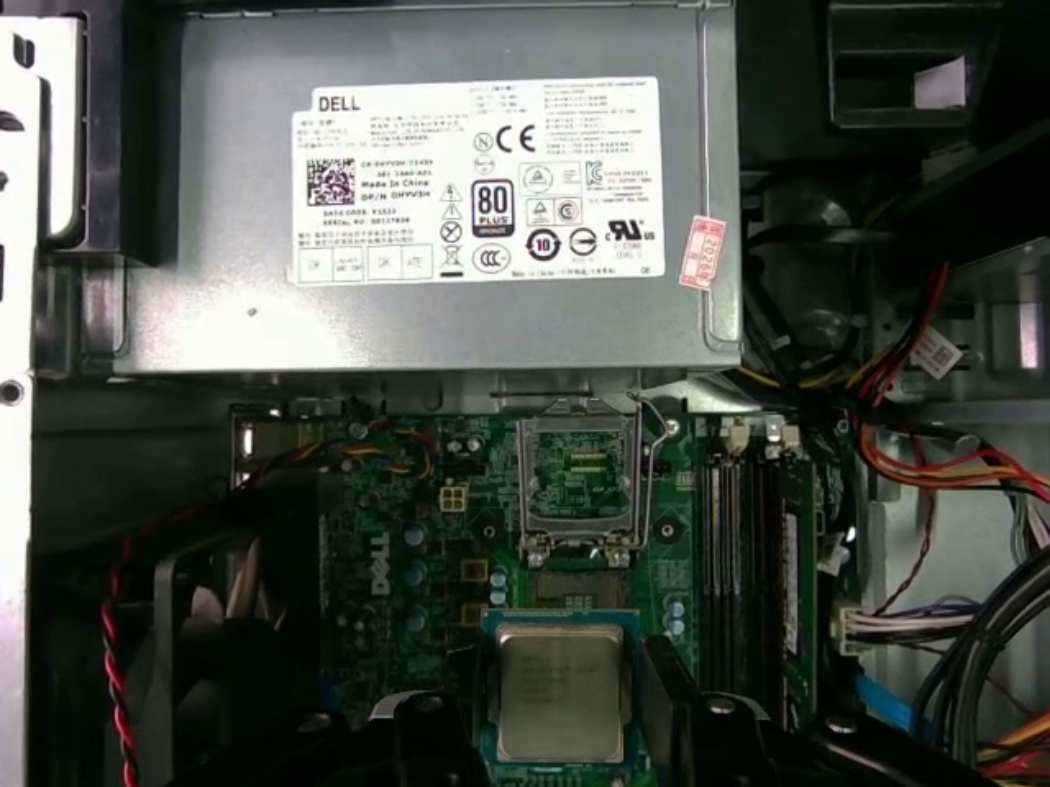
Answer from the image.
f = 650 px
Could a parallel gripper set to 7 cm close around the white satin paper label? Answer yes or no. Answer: yes
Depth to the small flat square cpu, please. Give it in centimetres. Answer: 15.1 cm
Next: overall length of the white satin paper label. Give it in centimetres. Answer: 7.7 cm
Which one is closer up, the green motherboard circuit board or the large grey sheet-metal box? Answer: the large grey sheet-metal box
